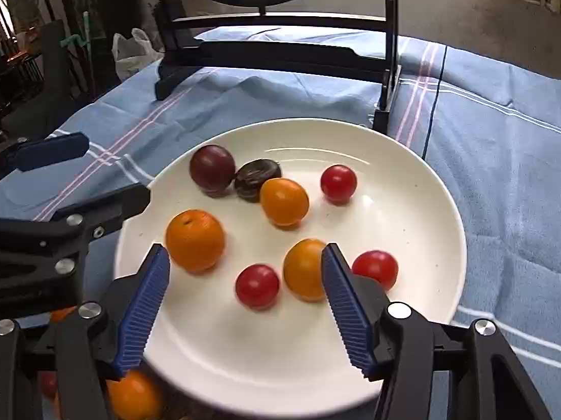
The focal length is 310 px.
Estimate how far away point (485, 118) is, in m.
0.30
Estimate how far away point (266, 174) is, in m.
0.26
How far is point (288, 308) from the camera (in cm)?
19.4
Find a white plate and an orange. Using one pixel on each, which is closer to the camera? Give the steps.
White plate: pixel (279, 361), depth ≈ 16.7 cm
Orange: pixel (194, 236), depth ≈ 21.0 cm
Comparison: 16.7 < 21.0
Closer to the camera: white plate
